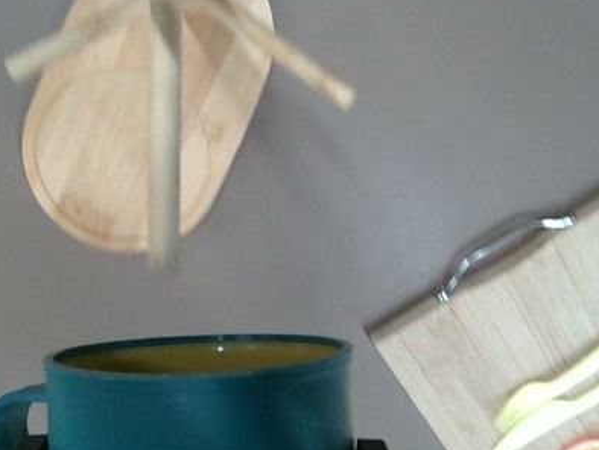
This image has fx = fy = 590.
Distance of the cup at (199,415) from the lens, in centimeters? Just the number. 11.3
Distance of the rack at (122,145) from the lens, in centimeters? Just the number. 39.7
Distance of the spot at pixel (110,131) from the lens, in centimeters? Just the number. 39.2
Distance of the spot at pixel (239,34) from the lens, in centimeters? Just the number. 38.5
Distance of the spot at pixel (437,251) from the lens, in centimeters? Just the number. 46.7
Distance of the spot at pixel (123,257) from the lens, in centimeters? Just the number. 43.3
